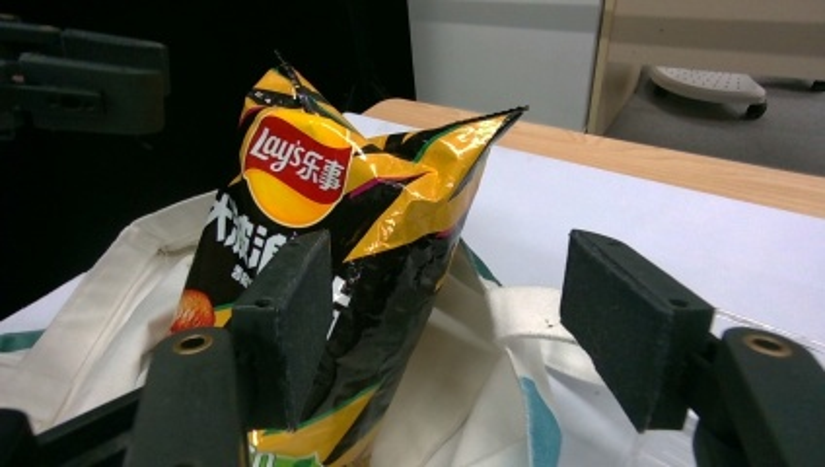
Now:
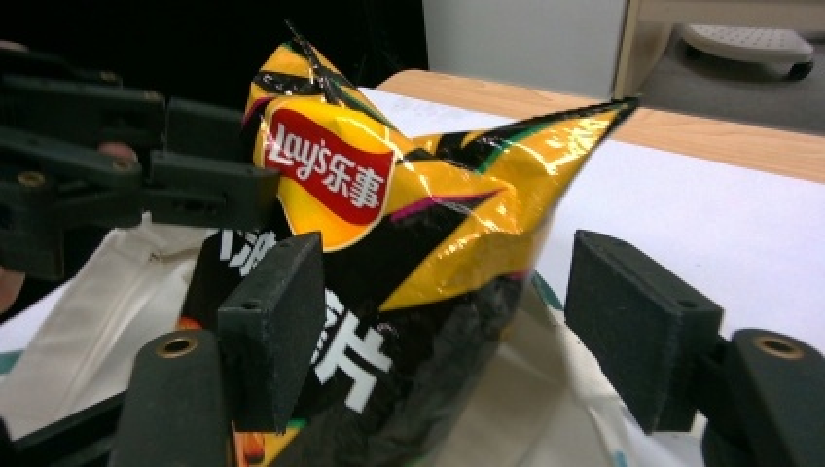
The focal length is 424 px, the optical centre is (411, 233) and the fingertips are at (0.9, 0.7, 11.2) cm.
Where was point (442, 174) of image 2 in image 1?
[386, 162]
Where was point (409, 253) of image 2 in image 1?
[362, 221]
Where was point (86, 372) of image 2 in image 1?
[101, 346]
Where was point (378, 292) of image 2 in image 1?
[341, 251]
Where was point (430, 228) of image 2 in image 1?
[377, 200]
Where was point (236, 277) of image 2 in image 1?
[230, 253]
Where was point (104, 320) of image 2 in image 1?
[116, 303]
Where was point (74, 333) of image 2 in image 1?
[91, 313]
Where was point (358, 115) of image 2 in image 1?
[329, 122]
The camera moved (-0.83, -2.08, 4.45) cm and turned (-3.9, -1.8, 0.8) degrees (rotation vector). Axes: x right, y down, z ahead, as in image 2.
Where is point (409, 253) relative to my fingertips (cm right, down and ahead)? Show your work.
Match in image 1: (362, 221)
Lens distortion: small
Without the rotation = (362, 221) rotated by (3.9, 1.8, -0.8) degrees = (375, 193)
Disparity in y = 193 - 253 = -60 px
Pixels from centre = 193 - 233 = -40 px
Depth = (focal length · move down - pixels from centre · move ahead) / disparity = (424 · (-2.08) - (-40) · 4.45) / (-60) = (-881.92 - (-178)) / (-60) = -703.92 / (-60) = 11.7 cm
Right of the camera = (x - centre x) · depth / focal length = (409 - 411) · 11.7 / 424 = -0.1 cm
Down from the camera = (y - centre y) · depth / focal length = (253 - 233) · 11.7 / 424 = 0.6 cm
From the fingertips = (right, down, depth) - fingertips = (-0.1, 0.6, 11.7) - (0.9, 0.7, 11.2) = (-1.0, -0.1, 0.5) cm
Between the fingers? yes
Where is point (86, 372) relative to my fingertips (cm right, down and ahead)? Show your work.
Match in image 1: (101, 346)
Lens distortion: small
Without the rotation = (101, 346) rotated by (3.9, 1.8, -0.8) degrees = (127, 318)
Disparity in y = 318 - 372 = -54 px
Pixels from centre = 318 - 233 = 85 px
Depth = (focal length · move down - pixels from centre · move ahead) / disparity = (424 · (-2.08) - 85 · 4.45) / (-54) = (-881.92 - 378.25) / (-54) = -1260.17 / (-54) = 23.3 cm
Right of the camera ≈ -18.1 cm
Down from the camera ≈ 7.7 cm
From the fingertips = (right, down, depth) - fingertips = (-18.1, 7.7, 23.3) - (0.9, 0.7, 11.2) = (-19.0, 7.0, 12.1) cm
Between the fingers? no
